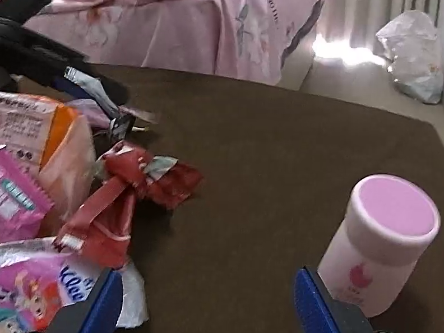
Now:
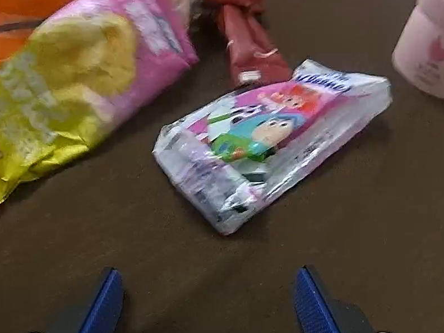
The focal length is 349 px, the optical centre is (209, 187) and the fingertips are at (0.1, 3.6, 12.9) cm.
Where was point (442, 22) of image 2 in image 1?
[366, 250]
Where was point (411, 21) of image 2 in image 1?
[336, 238]
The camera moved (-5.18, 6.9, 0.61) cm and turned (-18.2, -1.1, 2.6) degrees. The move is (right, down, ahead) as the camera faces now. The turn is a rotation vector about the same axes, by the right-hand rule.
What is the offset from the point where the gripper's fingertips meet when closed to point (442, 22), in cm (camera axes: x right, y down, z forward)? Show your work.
Same point in image 1: (366, 250)
Lens distortion: too large to triangulate
Depth ~ 14.4 cm
Right of the camera ~ 12.9 cm
Down from the camera ~ -9.1 cm
From the fingertips = (right, down, depth) - fingertips = (12.9, -9.1, 14.4) - (0.1, 3.6, 12.9) = (12.8, -12.7, 1.5) cm
If I closed now, would that point be between the fingertips? no
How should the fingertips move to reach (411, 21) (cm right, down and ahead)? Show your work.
Same point in image 1: (336, 238)
Lens distortion: too large to triangulate
Depth ~ 17.0 cm
Right of the camera ~ 12.4 cm
Down from the camera ~ -10.2 cm
From the fingertips = (right, down, depth) - fingertips = (12.4, -10.2, 17.0) - (0.1, 3.6, 12.9) = (12.3, -13.8, 4.1) cm
If I closed now, would that point be between the fingertips? no
